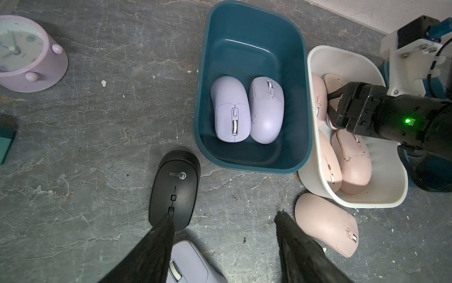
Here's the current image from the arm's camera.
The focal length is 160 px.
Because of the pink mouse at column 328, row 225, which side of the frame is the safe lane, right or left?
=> left
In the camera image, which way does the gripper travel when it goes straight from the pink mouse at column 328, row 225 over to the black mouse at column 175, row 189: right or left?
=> left
